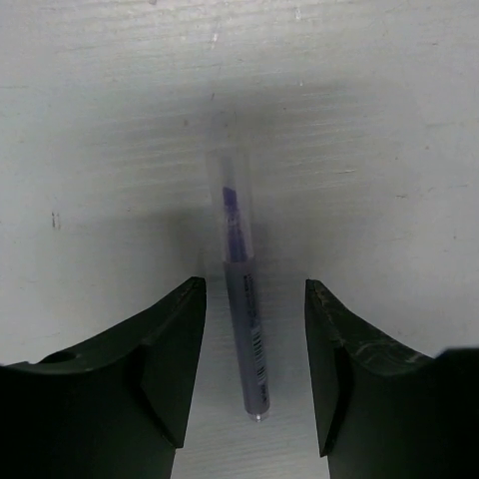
Distance from the claw tips to the blue pen @ 228,162 is estimated at 0.048 m.
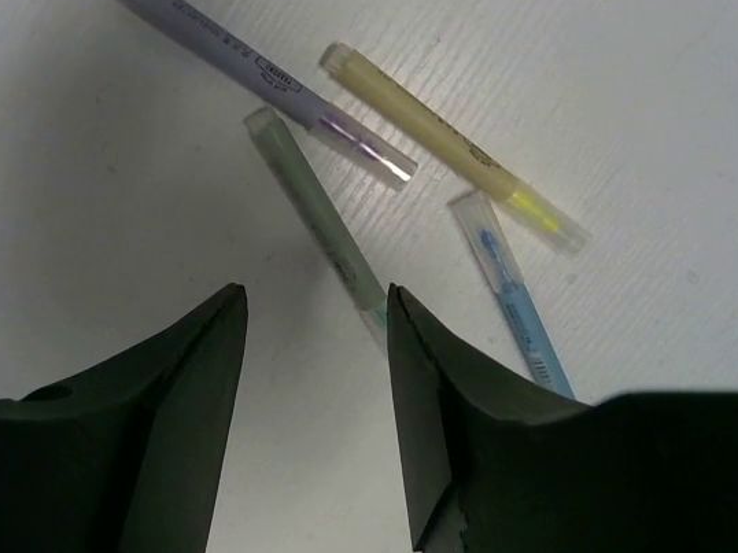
Distance from the claw tips to the yellow highlighter @ 344,63 is estimated at 0.082 m.
